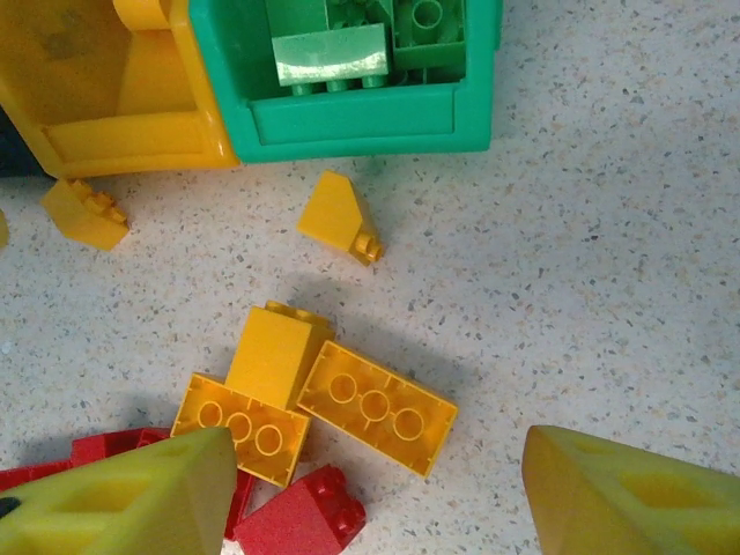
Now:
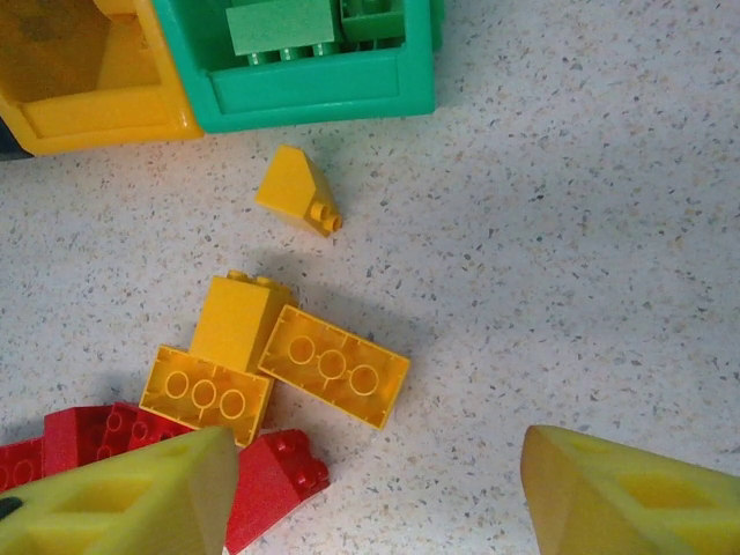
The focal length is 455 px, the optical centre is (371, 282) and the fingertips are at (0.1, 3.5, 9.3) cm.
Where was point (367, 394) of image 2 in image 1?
[412, 439]
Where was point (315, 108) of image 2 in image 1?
[361, 141]
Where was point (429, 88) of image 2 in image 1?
[487, 126]
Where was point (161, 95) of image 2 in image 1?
[196, 123]
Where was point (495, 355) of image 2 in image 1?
[542, 401]
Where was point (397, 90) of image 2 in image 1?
[451, 127]
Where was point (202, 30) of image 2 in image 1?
[244, 58]
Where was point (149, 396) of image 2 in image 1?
[181, 424]
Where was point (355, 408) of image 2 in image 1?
[398, 453]
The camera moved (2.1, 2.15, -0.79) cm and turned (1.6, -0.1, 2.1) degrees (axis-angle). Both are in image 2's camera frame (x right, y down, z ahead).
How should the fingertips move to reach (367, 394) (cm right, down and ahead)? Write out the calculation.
Match in image 1: (412, 439)
Lens distortion: small
Corrected for the turn = (412, 439) rotated by (-1.6, 0.1, -2.1) degrees = (419, 452)
Parallax in y = 452 - 394 = 58 px
Pixels from centre = 452 - 282 = 170 px
Depth = (focal length · move down - pixels from centre · move ahead) / parallax = (455 · 2.15 - 170 · (-0.79)) / 58 = (978.25 - (-134.3)) / 58 = 1112.55 / 58 = 19.2 cm
Right of the camera = (x - centre x) · depth / focal length = (367 - 371) · 19.2 / 455 = -0.2 cm
Down from the camera = (y - centre y) · depth / focal length = (394 - 282) · 19.2 / 455 = 4.7 cm
From the fingertips = (right, down, depth) - fingertips = (-0.2, 4.7, 19.2) - (0.1, 3.5, 9.3) = (-0.3, 1.2, 9.9) cm
Would closing now pinch that exact spot? no
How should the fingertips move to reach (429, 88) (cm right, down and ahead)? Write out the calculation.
Match in image 1: (487, 126)
Lens distortion: small
Corrected for the turn = (487, 126) rotated by (-1.6, 0.1, -2.1) degrees = (481, 136)
Parallax in x = 481 - 429 = 52 px
Pixels from centre = 481 - 371 = 110 px
Depth = (focal length · move right - pixels from centre · move ahead) / parallax = (455 · 2.1 - 110 · (-0.79)) / 52 = (955.5 - (-86.9)) / 52 = 1042.4 / 52 = 20.0 cm
Right of the camera = (x - centre x) · depth / focal length = (429 - 371) · 20.0 / 455 = 2.5 cm
Down from the camera = (y - centre y) · depth / focal length = (88 - 282) · 20.0 / 455 = -8.5 cm
From the fingertips = (right, down, depth) - fingertips = (2.5, -8.5, 20.0) - (0.1, 3.5, 9.3) = (2.4, -12.0, 10.7) cm
Would closing now pinch that exact spot? no
